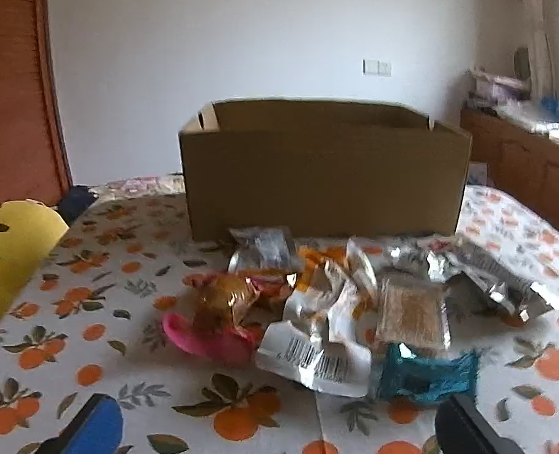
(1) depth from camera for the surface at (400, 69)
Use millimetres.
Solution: 2055
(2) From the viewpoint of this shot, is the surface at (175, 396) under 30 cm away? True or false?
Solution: true
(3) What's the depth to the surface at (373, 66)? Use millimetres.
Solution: 2040
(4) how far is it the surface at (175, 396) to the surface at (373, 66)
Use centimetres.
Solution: 220.3
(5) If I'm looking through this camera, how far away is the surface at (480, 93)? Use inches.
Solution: 78.1
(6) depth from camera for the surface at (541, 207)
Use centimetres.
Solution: 151.3
